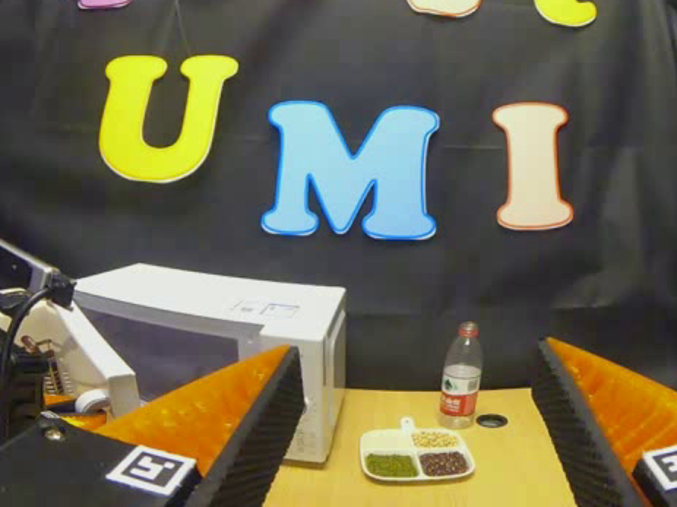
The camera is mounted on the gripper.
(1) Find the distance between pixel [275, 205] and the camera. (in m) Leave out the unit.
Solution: 0.918
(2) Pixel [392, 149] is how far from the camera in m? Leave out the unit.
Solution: 0.898
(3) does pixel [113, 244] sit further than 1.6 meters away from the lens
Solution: no
